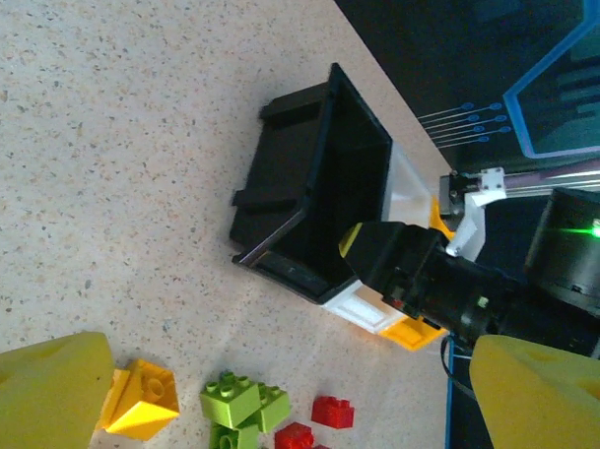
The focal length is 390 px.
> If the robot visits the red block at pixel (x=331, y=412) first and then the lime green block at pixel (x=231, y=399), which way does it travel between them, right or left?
left
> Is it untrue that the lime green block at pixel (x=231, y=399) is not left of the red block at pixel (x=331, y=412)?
yes
